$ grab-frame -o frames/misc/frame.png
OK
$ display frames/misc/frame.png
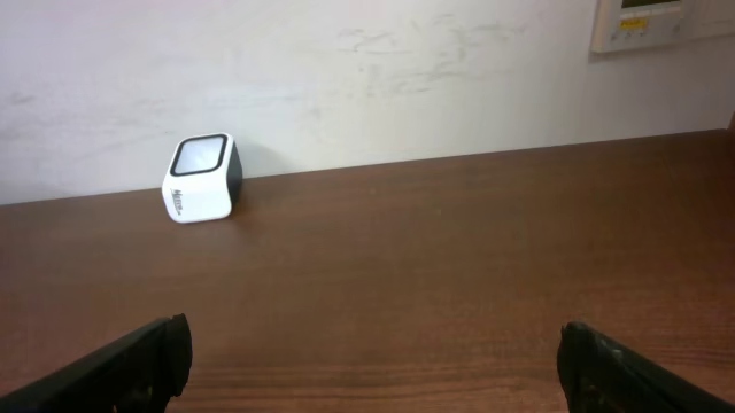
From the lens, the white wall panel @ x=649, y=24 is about 517 millimetres away.
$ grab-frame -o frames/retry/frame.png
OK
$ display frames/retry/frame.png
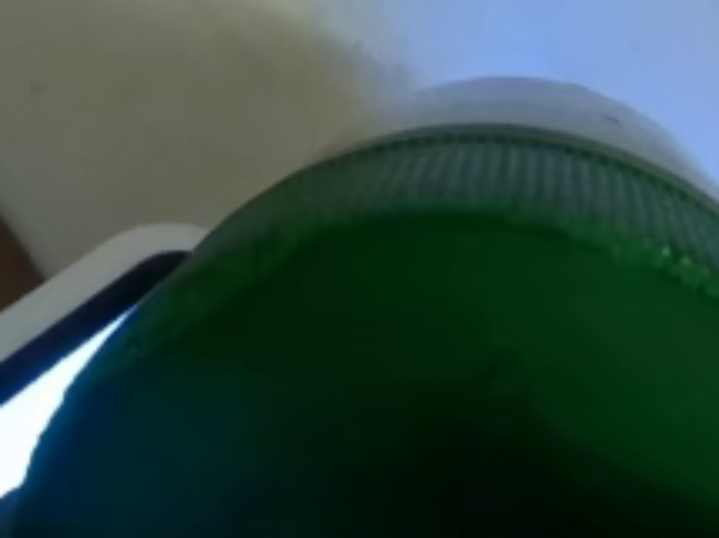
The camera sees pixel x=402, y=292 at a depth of 68 millimetres.
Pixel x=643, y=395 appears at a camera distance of 68 millimetres.
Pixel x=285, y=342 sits 70 millimetres from the camera.
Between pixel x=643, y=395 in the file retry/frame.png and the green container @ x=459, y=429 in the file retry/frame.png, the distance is 12 millimetres.
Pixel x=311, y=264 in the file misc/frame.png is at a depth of 411 millimetres.
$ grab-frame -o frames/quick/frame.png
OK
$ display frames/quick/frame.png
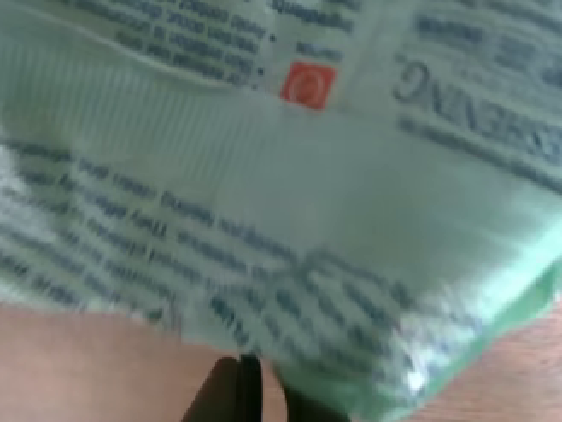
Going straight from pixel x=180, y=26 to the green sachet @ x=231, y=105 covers 15 millimetres.
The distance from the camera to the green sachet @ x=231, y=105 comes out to 89 millimetres.
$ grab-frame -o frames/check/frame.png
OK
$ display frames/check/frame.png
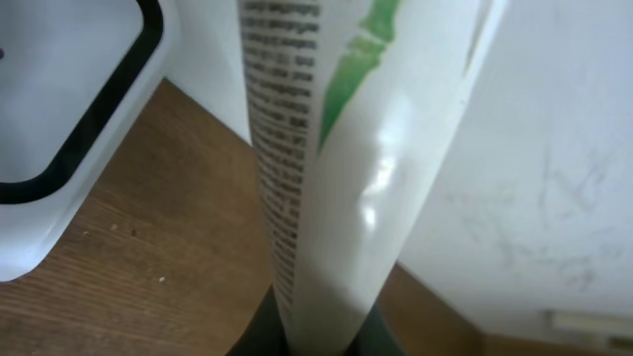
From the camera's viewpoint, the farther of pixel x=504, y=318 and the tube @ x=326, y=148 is pixel x=504, y=318.
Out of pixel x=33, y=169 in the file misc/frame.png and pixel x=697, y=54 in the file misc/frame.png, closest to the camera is pixel x=697, y=54 in the file misc/frame.png.
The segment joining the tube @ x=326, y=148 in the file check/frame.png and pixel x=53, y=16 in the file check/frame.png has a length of 109 millimetres.
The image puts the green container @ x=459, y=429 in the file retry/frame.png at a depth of 69 millimetres.
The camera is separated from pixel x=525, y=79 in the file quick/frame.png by 80 millimetres.
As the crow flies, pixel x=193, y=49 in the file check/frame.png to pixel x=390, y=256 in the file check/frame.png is 178 millimetres.
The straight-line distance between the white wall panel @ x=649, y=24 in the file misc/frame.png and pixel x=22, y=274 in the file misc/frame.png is 896 millimetres.
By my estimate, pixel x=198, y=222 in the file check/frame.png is 216 millimetres from the camera.
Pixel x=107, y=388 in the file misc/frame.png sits 67 millimetres from the camera.
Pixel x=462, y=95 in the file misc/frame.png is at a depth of 577 millimetres.
